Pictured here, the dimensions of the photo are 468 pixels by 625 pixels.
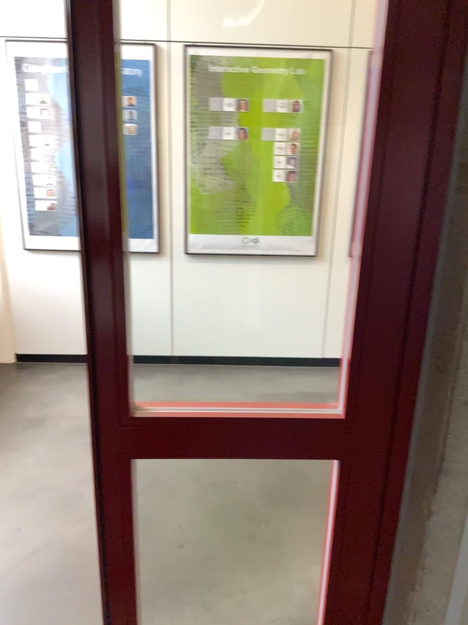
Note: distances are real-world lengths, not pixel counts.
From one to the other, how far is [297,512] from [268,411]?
1573 mm

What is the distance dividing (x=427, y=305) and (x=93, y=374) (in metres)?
0.61

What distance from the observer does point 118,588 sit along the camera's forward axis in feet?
3.63

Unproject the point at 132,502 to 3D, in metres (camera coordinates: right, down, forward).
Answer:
(-0.44, 0.82, 2.29)

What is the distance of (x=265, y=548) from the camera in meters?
2.16

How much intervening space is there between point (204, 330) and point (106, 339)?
9.36 feet

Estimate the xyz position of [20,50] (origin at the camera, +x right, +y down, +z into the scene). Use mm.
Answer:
(-1300, -1594, 3168)

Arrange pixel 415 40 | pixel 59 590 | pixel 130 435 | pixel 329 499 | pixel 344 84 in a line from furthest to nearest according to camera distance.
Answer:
1. pixel 344 84
2. pixel 59 590
3. pixel 329 499
4. pixel 130 435
5. pixel 415 40

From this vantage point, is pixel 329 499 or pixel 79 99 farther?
pixel 329 499

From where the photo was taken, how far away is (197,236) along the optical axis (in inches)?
138

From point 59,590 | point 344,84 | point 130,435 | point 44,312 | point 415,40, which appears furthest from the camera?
point 44,312

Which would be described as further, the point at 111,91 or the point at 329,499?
the point at 329,499

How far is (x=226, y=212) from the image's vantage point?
3523mm

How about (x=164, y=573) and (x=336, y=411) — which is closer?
(x=336, y=411)

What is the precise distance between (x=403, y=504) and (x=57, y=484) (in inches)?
74.9

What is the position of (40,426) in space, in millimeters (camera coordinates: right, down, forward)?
(-1107, 646, 2997)

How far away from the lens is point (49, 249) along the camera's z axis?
3.56m

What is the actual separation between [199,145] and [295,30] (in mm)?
905

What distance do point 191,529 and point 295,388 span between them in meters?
1.60

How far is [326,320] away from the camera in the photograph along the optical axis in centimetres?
383

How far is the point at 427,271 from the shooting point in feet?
2.98

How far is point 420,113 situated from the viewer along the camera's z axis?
2.72ft

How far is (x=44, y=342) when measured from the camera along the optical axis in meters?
3.77
